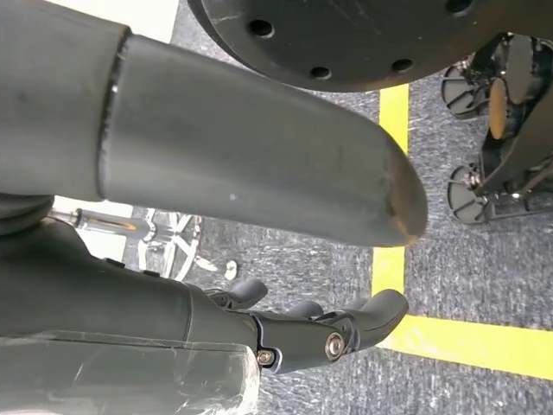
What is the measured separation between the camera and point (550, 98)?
26.6 cm

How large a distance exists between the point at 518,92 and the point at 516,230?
1.083 feet

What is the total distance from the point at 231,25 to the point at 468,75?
579 millimetres

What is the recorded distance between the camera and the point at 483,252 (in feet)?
1.872

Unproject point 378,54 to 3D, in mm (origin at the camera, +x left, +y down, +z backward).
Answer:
(-40, -59, -143)

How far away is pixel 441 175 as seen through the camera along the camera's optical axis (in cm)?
64.9

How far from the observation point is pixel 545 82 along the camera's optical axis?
0.263 m

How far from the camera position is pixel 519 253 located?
1.748ft

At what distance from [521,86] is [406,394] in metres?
0.531

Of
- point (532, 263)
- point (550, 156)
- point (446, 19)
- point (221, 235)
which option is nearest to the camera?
point (446, 19)

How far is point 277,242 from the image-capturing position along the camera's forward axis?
3.005 feet

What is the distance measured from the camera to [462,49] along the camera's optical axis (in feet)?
0.464

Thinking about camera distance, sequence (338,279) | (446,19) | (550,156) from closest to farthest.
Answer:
(446,19) → (550,156) → (338,279)

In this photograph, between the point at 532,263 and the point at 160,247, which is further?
the point at 160,247

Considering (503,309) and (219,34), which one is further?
(503,309)

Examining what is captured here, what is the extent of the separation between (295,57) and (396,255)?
0.594 metres

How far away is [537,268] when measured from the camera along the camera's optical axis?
1.681ft

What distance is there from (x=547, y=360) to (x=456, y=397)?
146mm

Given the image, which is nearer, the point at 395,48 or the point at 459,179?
the point at 395,48

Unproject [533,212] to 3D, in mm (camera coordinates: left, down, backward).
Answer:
(-383, 7, -523)

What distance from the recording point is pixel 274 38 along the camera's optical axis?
139 mm

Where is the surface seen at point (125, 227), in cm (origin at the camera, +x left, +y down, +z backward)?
(41.5, 5.7, -106.2)

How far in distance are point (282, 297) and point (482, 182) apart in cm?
52.5
